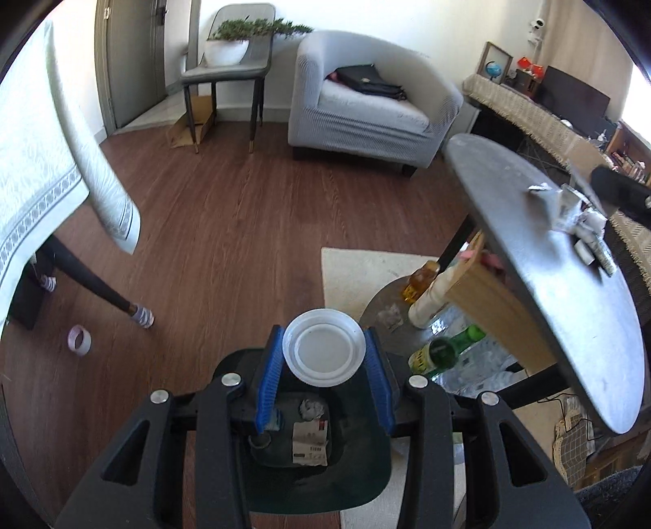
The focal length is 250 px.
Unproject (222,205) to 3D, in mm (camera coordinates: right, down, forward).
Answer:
(-372, -239, 854)

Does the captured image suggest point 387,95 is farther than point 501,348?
Yes

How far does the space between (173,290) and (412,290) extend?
0.633 m

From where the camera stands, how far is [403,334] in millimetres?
509

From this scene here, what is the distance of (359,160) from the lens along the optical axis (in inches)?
47.45

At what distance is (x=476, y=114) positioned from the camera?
42.50 inches

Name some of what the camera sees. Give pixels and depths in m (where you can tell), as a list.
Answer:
- white plastic lid [323, 352]: 0.117 m
- tape roll [79, 339]
- wooden panel [483, 293]: 0.265 m
- dark trash bin [337, 467]: 0.408 m

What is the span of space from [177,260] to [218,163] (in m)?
0.582

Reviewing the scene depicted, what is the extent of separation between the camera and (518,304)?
0.235 meters

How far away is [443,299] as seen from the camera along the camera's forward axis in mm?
425

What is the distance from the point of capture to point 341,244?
0.822 meters

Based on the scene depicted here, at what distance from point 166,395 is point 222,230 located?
793 millimetres

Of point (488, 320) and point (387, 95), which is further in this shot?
point (387, 95)

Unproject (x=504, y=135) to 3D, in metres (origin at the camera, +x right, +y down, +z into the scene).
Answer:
(1.186, -0.876, 1.134)

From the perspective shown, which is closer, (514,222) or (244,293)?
(514,222)

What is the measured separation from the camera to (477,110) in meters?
1.066

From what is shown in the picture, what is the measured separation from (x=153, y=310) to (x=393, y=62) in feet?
5.031

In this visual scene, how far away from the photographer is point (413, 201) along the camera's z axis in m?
1.061
